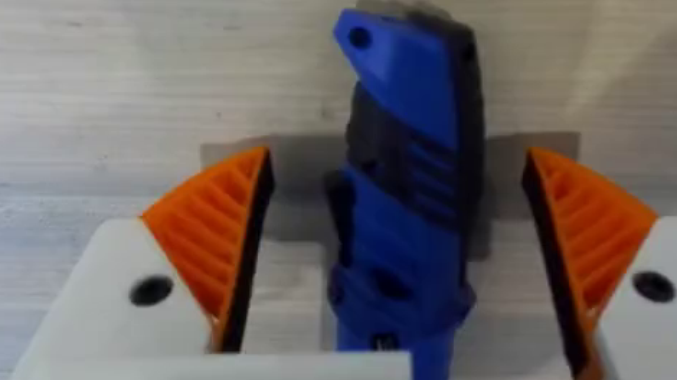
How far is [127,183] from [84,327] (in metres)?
0.11

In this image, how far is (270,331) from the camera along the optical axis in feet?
0.79

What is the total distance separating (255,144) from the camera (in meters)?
0.20

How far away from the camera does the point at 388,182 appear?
162mm

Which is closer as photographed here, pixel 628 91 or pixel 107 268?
pixel 107 268

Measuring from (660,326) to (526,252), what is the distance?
10.6 centimetres

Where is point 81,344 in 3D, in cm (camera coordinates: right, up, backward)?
(-4.9, -2.9, -10.8)

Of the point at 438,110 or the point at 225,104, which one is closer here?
the point at 438,110

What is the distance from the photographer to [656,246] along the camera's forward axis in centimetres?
12.1

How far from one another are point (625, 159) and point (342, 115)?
0.351 ft

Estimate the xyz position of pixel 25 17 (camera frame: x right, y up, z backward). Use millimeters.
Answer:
(-104, 58, -184)

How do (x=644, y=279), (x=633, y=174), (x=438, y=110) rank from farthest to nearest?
(x=633, y=174), (x=438, y=110), (x=644, y=279)

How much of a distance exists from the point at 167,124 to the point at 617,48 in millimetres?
161

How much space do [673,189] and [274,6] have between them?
0.532ft

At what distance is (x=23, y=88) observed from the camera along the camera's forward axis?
0.641 ft

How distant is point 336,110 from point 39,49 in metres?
0.10

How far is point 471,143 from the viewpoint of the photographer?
15.9 cm

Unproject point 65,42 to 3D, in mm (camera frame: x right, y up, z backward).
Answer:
(-92, 51, -186)

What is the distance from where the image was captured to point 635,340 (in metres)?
0.10

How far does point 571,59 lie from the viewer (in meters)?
0.17

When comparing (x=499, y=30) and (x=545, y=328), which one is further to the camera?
(x=545, y=328)

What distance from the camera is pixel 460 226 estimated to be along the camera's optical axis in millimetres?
171

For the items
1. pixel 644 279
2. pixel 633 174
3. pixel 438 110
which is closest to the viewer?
pixel 644 279
